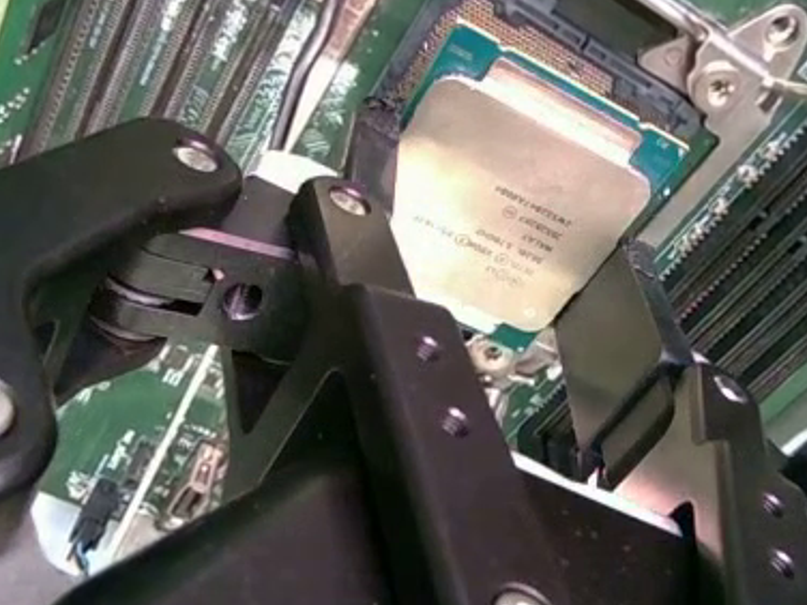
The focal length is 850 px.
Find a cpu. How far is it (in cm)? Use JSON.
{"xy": [531, 194], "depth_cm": 15.1}
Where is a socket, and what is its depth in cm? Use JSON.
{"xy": [554, 48], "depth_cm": 14.4}
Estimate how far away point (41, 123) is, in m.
0.15
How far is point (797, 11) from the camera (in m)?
0.14
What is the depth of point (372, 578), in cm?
6.8
